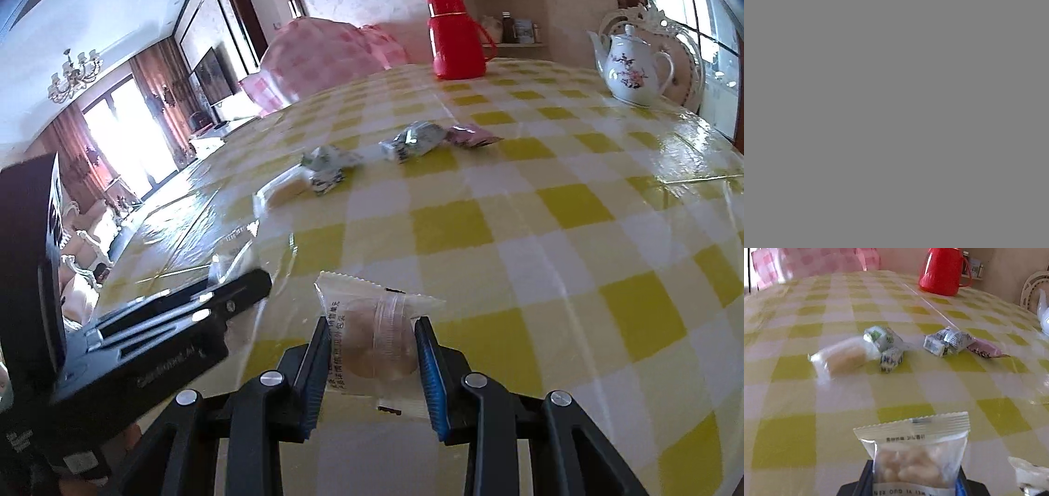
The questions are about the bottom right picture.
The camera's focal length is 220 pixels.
Given the pink packet at (x=985, y=351) and the pale cake packet at (x=841, y=359), return the one closer to the camera.
the pale cake packet
Find which of the spot at (x=771, y=277) and the white nut packet at (x=913, y=491) lies farther from the camera.
the spot at (x=771, y=277)
Compare the depth of the pink checked cover at (x=813, y=258) and the yellow checked table at (x=782, y=441); which is closer to the camera?
the yellow checked table
What's the range from the camera to the red thermos at (x=943, y=267)? A rough figure will do.
25 inches
Along the viewing direction, how far away is the spot at (x=882, y=323)? A rough figure will do.
15 inches
Tell me the distance from the camera to the spot at (x=910, y=368). A rough figure will do.
11 inches
Please compare the spot at (x=765, y=322) and the spot at (x=1022, y=296) and say which is nearer to the camera.
the spot at (x=765, y=322)
